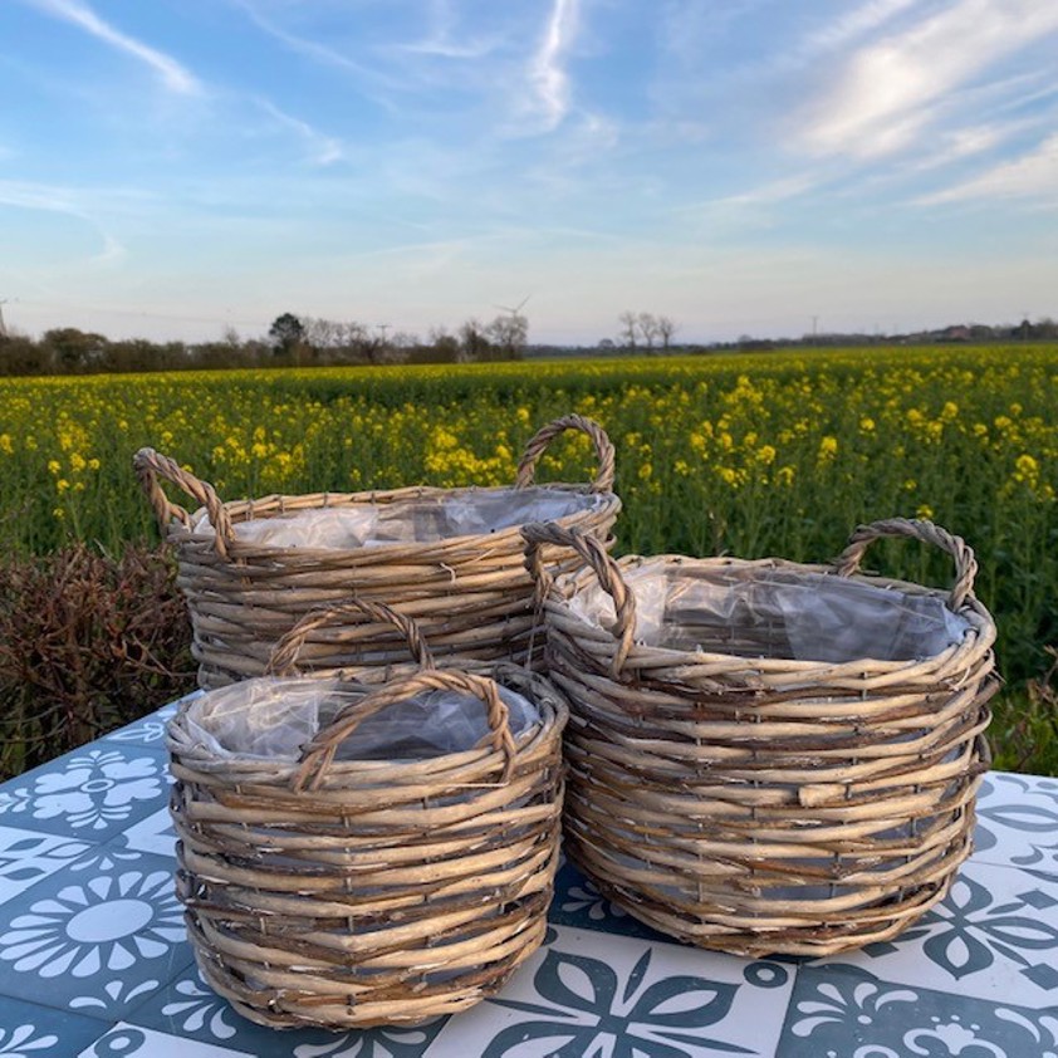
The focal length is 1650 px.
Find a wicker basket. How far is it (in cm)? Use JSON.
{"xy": [395, 573], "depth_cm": 121.0}
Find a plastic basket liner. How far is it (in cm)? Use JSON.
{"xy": [412, 518], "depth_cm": 160.6}
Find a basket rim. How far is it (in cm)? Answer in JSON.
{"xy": [767, 664], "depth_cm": 102.1}
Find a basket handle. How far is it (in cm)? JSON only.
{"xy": [398, 694], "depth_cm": 96.6}
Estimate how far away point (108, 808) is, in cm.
137.5
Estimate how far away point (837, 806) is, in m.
1.050
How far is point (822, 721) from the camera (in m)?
1.029
